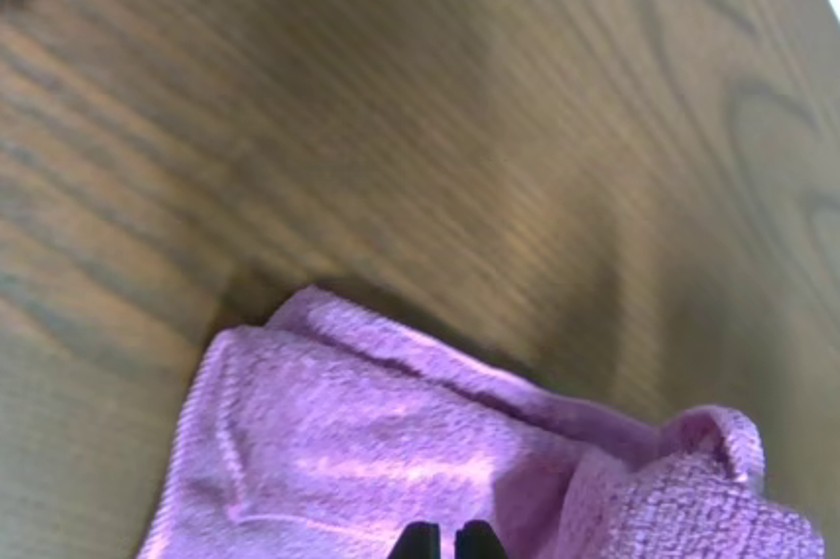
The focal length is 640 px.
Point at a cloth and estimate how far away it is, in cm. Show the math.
Location: (357, 432)
Endpoints: (172, 458), (794, 512)
Size in the image = sqrt((794 - 172)**2 + (512 - 458)**2) = 624 px
Actual size ~ 17.5 cm
Depth = focal length * actual size / size in the image = 640 * 17.5 / 624 = 17.9 cm
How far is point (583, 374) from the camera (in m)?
0.30
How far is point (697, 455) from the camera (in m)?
0.17
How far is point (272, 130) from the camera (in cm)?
20.1
